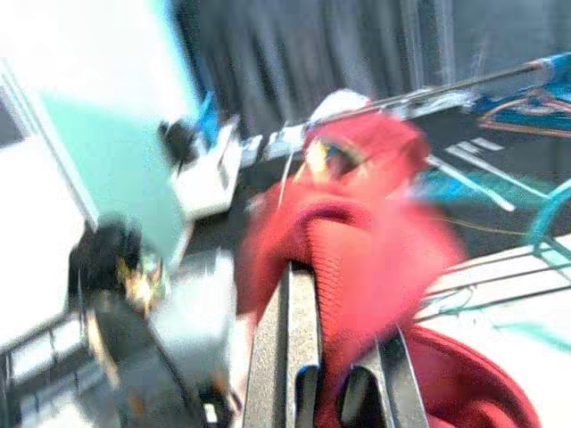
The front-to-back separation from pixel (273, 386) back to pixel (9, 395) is 0.619m.
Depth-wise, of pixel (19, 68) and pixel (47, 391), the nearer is pixel (47, 391).
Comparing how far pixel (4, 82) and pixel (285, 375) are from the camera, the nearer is pixel (285, 375).
